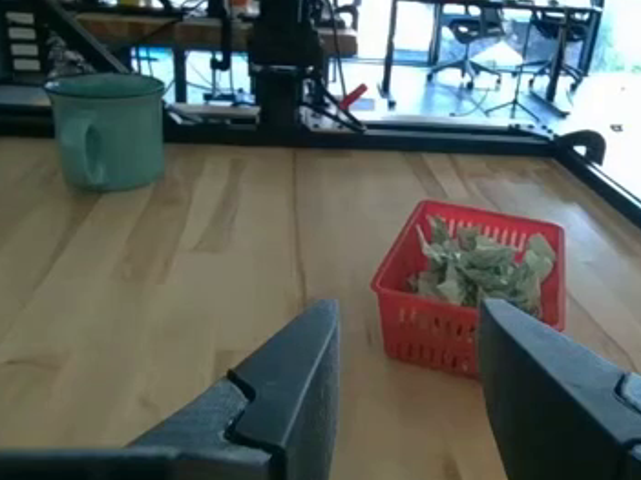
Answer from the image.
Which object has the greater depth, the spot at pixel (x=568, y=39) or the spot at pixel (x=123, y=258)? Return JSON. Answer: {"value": "spot at pixel (x=568, y=39)"}
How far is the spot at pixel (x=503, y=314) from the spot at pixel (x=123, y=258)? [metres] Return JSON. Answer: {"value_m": 0.427}
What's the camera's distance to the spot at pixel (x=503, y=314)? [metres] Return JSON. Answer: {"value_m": 0.097}
